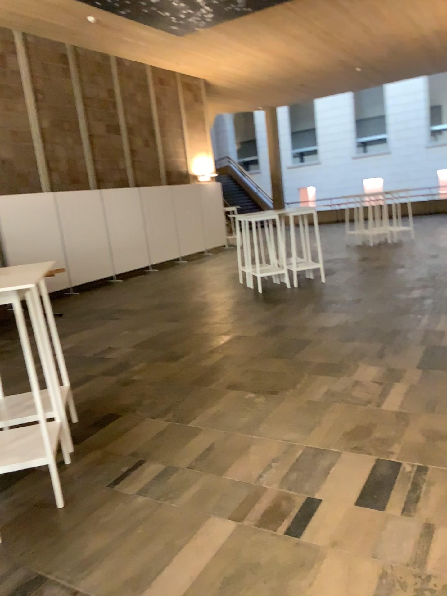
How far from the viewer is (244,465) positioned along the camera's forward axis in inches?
107

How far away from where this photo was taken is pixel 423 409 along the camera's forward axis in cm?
308

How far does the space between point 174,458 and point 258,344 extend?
6.79 ft

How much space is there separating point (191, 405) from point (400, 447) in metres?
1.50

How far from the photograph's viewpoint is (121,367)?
453 centimetres

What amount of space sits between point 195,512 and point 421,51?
2555 millimetres

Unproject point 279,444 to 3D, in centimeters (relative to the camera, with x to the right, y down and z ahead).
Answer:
(33, 90, 289)

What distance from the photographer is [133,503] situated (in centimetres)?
250

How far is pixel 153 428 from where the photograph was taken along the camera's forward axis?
10.8 ft

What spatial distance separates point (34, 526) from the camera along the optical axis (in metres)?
2.40

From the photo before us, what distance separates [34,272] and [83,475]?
1.18 meters

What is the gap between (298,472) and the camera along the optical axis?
8.48ft

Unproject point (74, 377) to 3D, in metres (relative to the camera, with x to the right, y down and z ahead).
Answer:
(-1.31, 0.76, 4.39)

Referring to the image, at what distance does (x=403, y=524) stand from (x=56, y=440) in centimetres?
193

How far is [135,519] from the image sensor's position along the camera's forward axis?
7.77 ft

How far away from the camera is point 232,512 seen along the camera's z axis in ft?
7.65

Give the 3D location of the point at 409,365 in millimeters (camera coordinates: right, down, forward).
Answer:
(1445, 571, 3812)

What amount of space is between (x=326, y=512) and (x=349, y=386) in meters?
1.44
